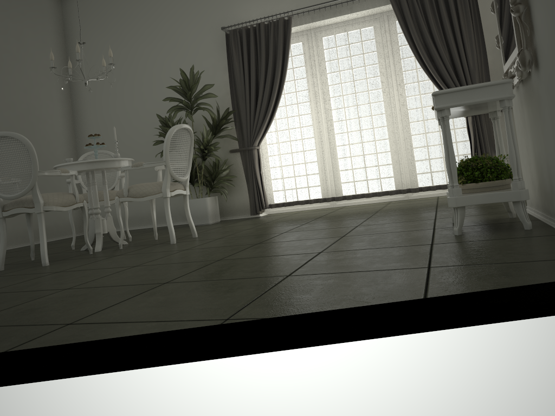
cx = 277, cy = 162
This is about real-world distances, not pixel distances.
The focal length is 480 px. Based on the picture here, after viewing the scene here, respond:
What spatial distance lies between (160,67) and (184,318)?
241 inches

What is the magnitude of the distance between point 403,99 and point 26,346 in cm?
522

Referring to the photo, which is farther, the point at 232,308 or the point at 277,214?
the point at 277,214

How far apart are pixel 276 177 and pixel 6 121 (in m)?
3.74

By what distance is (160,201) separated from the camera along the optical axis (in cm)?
716

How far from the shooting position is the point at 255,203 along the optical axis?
251 inches

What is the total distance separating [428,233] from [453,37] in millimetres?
3519

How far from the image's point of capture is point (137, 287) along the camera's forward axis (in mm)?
2234

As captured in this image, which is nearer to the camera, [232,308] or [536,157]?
[232,308]

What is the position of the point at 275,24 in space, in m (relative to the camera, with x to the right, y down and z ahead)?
(-0.03, -1.85, 6.38)

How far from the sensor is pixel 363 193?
617 centimetres

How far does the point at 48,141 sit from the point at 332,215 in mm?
4582

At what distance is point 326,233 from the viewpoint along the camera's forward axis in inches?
138

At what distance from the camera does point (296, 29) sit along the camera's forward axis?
21.0 ft

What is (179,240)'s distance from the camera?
14.5ft

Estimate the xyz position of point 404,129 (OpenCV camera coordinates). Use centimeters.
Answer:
(157, -41, 595)

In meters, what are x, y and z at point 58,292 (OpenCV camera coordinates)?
(-1.09, 0.65, 2.39)

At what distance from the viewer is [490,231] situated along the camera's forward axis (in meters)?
2.61

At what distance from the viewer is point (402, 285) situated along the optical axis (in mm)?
1636

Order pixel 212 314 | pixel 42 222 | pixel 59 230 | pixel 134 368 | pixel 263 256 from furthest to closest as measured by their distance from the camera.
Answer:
pixel 59 230, pixel 42 222, pixel 263 256, pixel 212 314, pixel 134 368

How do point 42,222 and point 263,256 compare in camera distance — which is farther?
point 42,222

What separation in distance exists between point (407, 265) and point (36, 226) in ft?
20.3

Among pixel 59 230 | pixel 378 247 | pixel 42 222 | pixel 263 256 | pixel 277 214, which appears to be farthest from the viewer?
pixel 59 230
